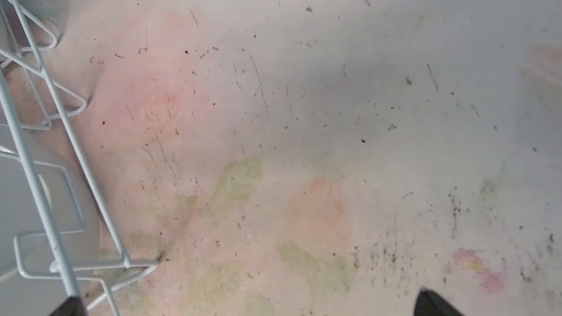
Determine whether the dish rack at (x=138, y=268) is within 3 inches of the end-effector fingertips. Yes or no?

no

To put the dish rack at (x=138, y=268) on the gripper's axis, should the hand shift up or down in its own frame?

down

